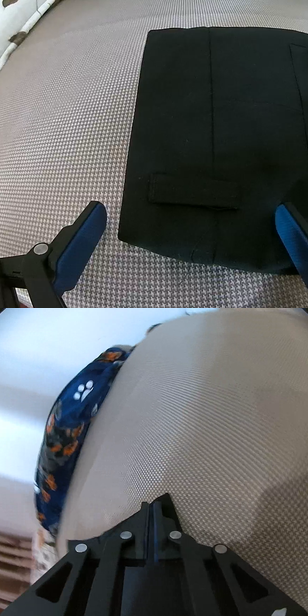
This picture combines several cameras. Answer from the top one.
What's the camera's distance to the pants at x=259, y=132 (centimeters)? ~11.1 cm
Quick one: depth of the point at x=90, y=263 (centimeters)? ~11.8 cm
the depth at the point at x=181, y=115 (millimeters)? ~123 mm
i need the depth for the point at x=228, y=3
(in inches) ~9.4 in
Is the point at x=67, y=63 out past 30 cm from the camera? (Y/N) N
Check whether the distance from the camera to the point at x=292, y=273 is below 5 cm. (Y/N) N
